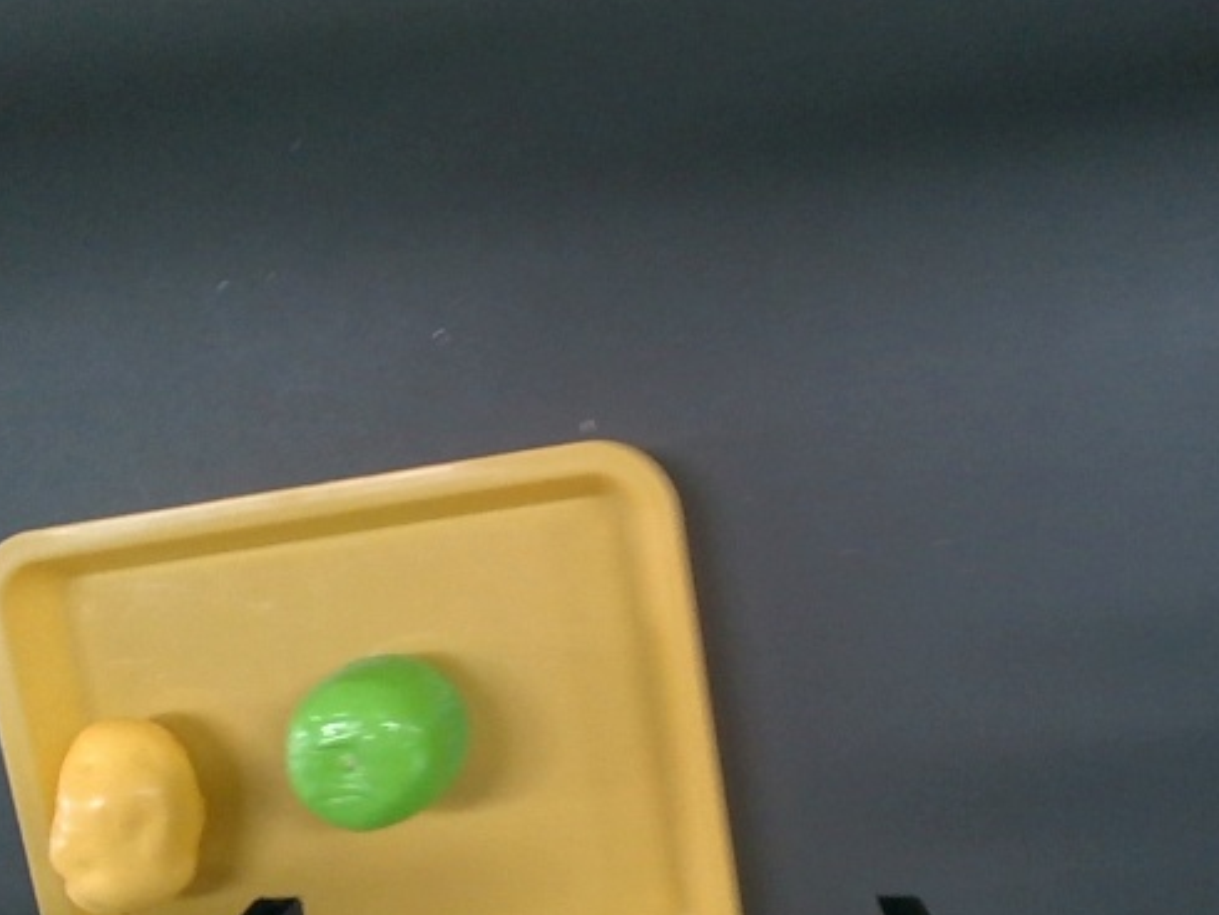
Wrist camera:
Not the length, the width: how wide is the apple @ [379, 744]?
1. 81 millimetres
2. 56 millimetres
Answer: 1
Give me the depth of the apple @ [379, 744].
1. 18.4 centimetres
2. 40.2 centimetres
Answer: 2
